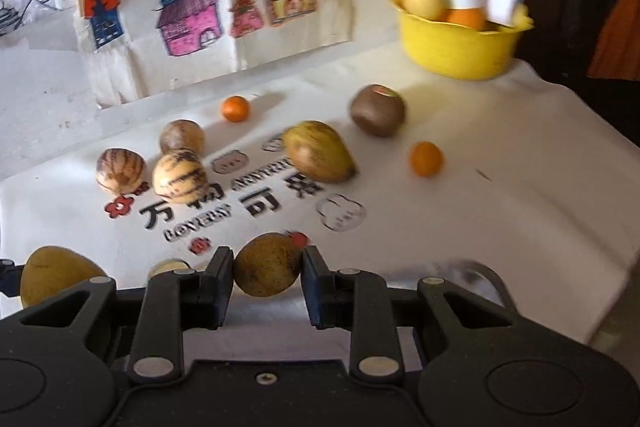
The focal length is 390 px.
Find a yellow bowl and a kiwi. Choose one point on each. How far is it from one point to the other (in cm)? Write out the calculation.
Yellow bowl: pixel (449, 50), depth ≈ 43.9 cm
Kiwi: pixel (378, 108), depth ≈ 39.1 cm
Difference in the image plane ≈ 14.6 cm
Depth difference = 43.9 − 39.1 = 4.8 cm
Total distance = √(difference in the image plane² + depth difference²) = √(14.6² + 4.8²) = 15.4 cm
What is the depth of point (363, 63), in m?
0.547
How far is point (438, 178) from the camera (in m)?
0.354
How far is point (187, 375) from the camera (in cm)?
5.5
